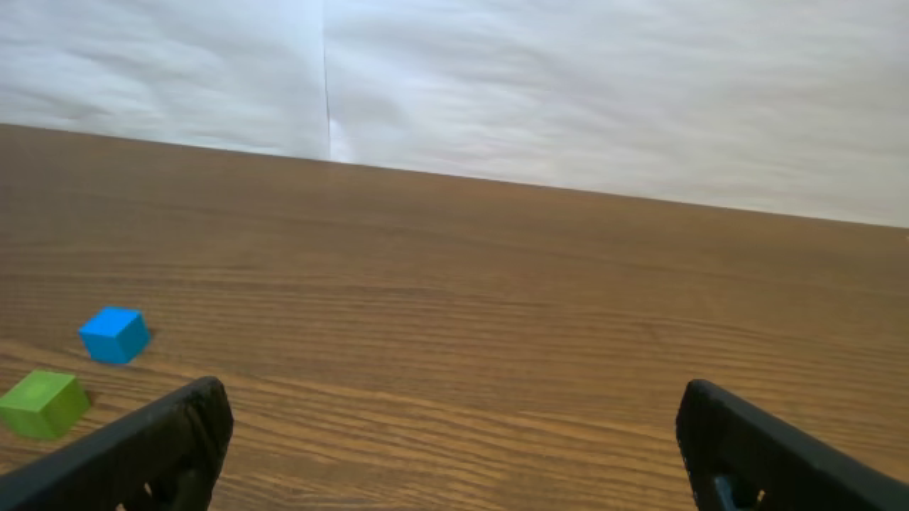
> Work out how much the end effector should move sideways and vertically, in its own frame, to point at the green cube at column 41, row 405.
left 22.8 centimeters, then down 11.7 centimeters
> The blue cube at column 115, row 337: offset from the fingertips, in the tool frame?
left 22.6 centimeters, then down 11.6 centimeters, then forward 16.8 centimeters
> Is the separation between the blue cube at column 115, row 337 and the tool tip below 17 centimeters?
no
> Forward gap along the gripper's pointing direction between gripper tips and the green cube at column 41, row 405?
10.8 centimeters
